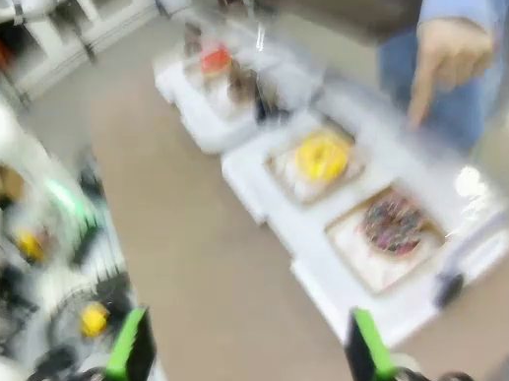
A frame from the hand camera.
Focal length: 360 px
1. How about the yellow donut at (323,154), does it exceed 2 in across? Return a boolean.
True
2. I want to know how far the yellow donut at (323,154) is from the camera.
60.6 cm.
